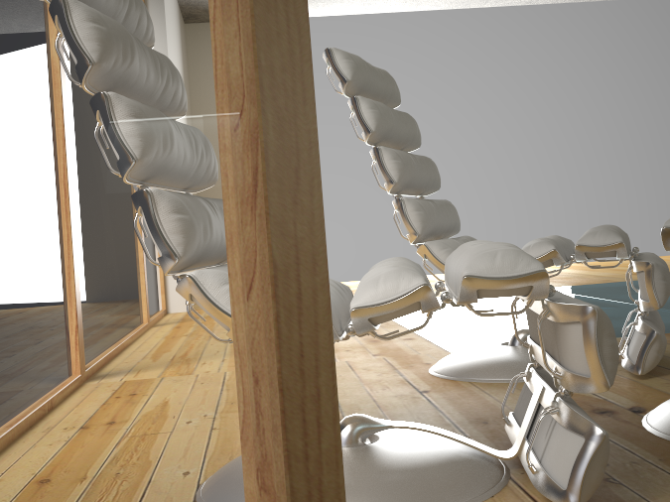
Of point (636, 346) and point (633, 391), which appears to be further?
point (636, 346)

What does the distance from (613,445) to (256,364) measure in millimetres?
1065

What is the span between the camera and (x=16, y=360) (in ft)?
2.02

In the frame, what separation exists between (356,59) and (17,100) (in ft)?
6.62

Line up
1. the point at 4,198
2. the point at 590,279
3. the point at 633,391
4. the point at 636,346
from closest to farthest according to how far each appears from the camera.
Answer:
the point at 4,198 → the point at 633,391 → the point at 636,346 → the point at 590,279

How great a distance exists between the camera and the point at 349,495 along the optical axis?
1345 mm

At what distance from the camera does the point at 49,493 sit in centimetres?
63

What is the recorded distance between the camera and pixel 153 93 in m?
0.72

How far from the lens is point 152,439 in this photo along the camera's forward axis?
703mm

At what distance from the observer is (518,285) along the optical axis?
1264 millimetres

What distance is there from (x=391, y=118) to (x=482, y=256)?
53.0 inches

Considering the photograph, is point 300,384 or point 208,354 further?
point 300,384

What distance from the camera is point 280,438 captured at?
0.80 m

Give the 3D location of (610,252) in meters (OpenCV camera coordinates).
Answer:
(0.71, 0.00, 2.29)

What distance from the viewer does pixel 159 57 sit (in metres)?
0.72

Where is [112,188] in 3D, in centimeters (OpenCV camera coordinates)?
(-17, -5, 68)

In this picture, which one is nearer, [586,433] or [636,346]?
[586,433]

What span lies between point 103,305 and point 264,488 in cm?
24

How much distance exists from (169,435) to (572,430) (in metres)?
0.76

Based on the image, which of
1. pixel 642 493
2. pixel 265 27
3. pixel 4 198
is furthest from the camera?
pixel 642 493

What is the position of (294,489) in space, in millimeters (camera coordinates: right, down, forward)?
(-37, 215, 806)

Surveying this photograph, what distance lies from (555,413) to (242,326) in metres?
0.73

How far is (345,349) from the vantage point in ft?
10.8
